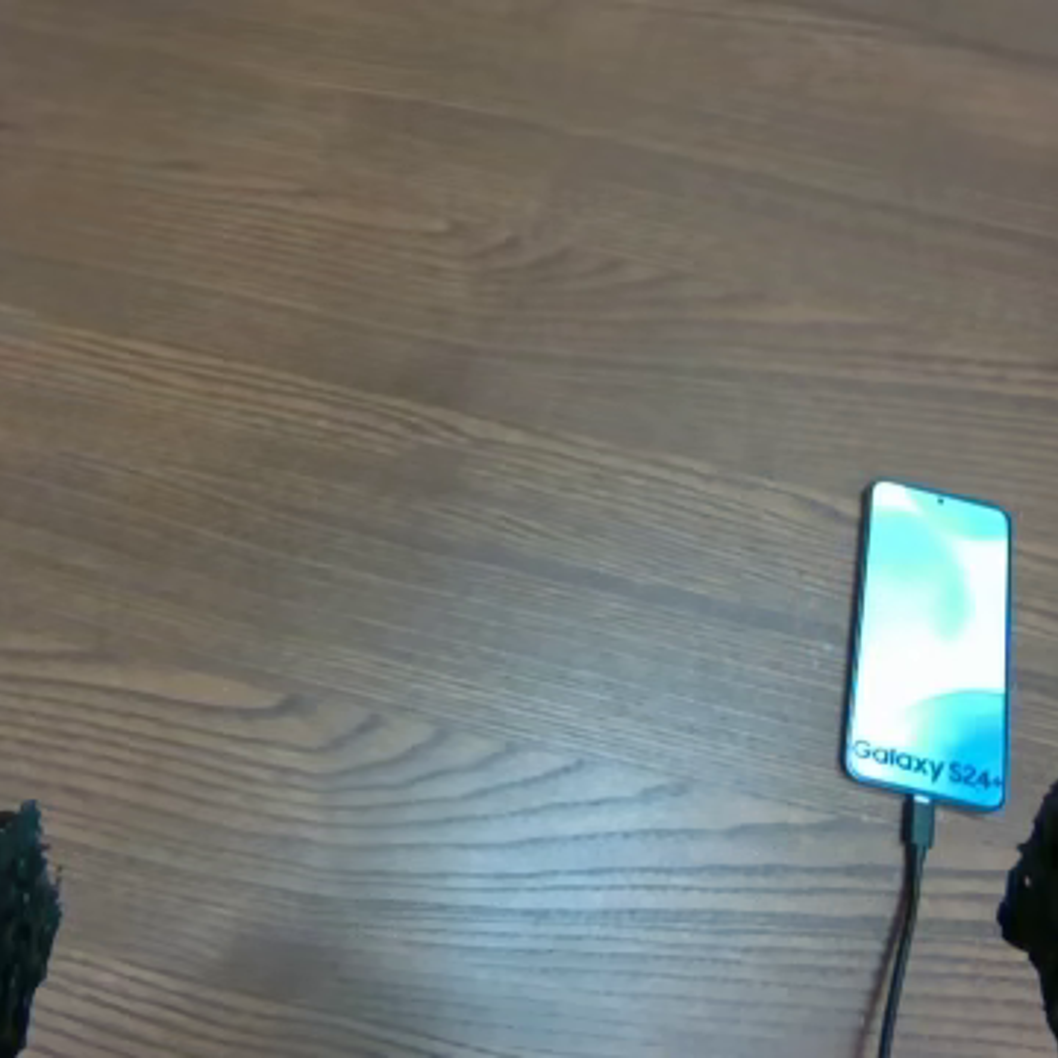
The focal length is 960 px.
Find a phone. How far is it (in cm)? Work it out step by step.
Position in the image: (927, 706)
Endpoints: (854, 639), (1009, 650)
Apparent span = √((1009 − 854)² + (650 − 639)²) = 155 px
Real span ≈ 7.7 cm
Distance = focal length × real span / apparent span = 960 × 7.7 / 155 = 47.7 cm
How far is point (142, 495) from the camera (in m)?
0.461
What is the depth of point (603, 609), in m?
0.459
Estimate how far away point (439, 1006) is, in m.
0.385
